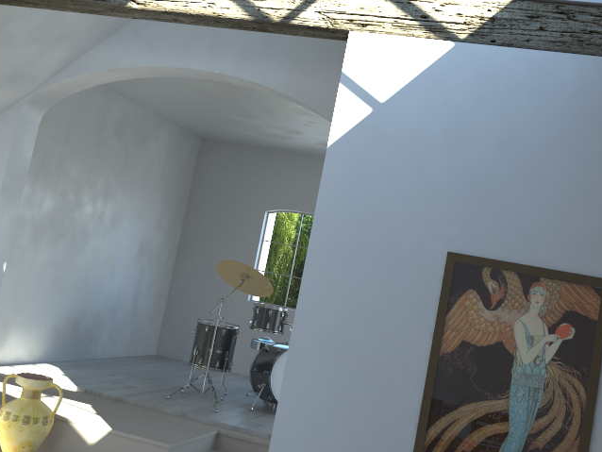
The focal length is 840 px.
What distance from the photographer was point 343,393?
3923 millimetres

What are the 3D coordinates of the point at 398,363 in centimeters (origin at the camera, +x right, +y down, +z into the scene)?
(45, 63, 386)

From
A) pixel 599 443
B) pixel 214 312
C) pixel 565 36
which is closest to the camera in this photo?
pixel 599 443

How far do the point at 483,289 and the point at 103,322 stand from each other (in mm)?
6825

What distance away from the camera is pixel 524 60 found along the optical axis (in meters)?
3.86

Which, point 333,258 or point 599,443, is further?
point 333,258

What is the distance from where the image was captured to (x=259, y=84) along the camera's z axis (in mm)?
5635

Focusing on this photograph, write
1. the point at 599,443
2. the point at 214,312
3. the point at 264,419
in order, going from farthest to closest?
the point at 214,312, the point at 264,419, the point at 599,443

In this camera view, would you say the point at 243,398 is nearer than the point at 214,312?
Yes

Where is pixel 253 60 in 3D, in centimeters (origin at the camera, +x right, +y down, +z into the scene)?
(-32, -112, 565)

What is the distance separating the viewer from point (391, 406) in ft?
12.6

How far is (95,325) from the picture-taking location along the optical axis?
31.7 feet

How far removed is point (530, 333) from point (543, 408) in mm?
323

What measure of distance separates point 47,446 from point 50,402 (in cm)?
52

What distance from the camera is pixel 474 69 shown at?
3920mm

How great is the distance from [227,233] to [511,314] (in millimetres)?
7639

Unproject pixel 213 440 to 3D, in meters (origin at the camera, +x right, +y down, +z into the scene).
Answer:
(-0.72, 1.77, 7.09)

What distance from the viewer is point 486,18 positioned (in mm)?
3951

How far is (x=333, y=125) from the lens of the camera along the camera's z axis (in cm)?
409

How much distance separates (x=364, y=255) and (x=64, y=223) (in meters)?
5.49

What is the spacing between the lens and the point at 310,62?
5.53 meters

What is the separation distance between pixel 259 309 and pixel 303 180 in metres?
2.91
